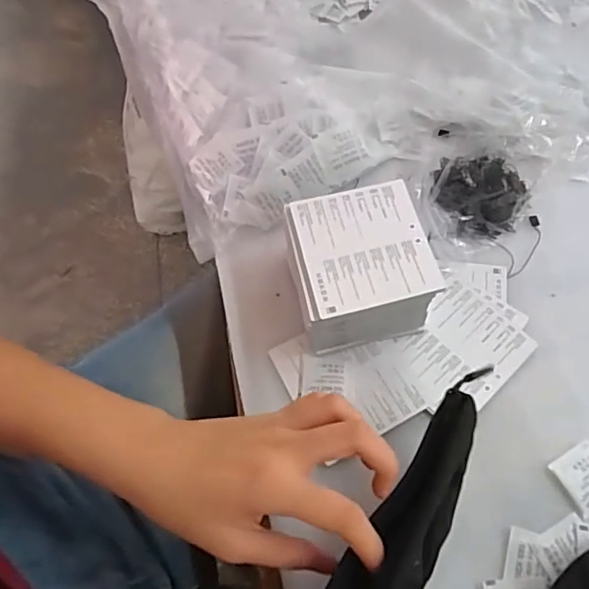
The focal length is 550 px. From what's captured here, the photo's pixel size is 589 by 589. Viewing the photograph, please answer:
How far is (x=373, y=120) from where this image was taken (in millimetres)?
501

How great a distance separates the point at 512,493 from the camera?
0.376m

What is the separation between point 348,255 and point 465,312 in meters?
0.120

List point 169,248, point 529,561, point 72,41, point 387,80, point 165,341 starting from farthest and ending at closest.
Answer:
point 72,41 → point 169,248 → point 165,341 → point 387,80 → point 529,561

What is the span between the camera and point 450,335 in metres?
0.430

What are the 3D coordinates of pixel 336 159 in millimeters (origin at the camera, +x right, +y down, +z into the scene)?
(38, -118, 471)

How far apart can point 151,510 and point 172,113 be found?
35.1cm

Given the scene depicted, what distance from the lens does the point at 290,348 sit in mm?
437

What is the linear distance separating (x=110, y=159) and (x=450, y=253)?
1240 mm

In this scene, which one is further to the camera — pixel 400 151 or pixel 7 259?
pixel 7 259

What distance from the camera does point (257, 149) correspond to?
0.467 m

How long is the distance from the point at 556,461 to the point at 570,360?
0.083 m

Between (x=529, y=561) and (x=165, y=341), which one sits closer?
(x=529, y=561)

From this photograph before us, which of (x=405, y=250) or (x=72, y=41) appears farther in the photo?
(x=72, y=41)

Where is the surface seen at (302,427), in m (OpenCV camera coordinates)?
(0.006, 0.071, 0.304)

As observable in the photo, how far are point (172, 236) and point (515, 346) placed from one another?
107.6 cm

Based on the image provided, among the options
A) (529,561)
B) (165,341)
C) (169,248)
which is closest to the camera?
(529,561)

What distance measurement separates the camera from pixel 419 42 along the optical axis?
517 millimetres

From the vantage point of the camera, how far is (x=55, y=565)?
354 millimetres

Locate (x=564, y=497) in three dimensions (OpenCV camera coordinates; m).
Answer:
(0.189, 0.142, 0.372)

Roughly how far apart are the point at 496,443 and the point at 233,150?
0.314 metres

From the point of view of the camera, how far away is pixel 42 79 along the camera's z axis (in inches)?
66.13

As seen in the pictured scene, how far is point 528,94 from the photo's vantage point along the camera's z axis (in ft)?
1.631
